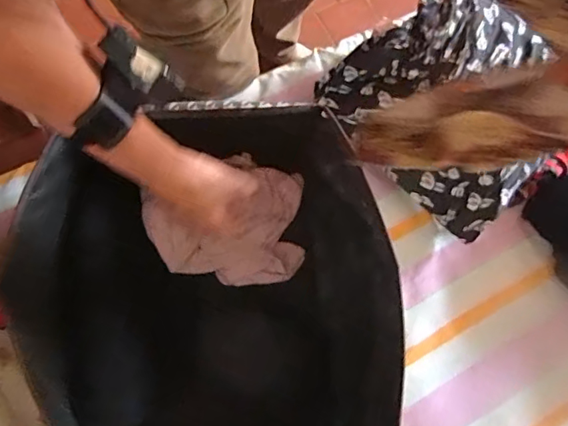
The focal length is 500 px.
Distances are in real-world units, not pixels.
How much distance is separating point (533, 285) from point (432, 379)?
0.195 m

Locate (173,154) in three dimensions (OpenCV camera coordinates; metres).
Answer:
(-0.098, -0.052, 0.435)

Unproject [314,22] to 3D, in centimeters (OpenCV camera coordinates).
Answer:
(8.3, -53.6, 141.1)

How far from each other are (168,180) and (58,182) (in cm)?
18.7

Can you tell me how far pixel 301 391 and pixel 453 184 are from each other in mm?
345

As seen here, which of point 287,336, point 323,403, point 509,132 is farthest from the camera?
point 287,336

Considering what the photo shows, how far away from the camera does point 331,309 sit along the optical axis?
0.656m

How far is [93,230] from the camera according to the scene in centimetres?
56.8

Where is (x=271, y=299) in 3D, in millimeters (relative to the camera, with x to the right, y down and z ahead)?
(-20, 124, 723)

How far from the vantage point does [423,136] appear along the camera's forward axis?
493 mm

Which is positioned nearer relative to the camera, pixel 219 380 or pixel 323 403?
pixel 323 403

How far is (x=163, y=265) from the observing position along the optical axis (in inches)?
24.57

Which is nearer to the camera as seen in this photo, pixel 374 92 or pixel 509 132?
pixel 509 132

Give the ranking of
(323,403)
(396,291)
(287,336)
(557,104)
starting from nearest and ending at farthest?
1. (557,104)
2. (396,291)
3. (323,403)
4. (287,336)

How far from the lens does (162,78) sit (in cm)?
40.2

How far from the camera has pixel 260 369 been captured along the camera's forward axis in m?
0.688

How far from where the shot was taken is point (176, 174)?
1.426ft

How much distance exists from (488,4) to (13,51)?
61.7 cm

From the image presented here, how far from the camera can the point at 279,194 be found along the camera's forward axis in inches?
27.31

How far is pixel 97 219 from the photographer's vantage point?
57.5cm

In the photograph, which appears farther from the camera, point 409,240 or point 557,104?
point 409,240

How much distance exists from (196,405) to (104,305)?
22.9cm

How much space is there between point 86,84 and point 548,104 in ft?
1.182
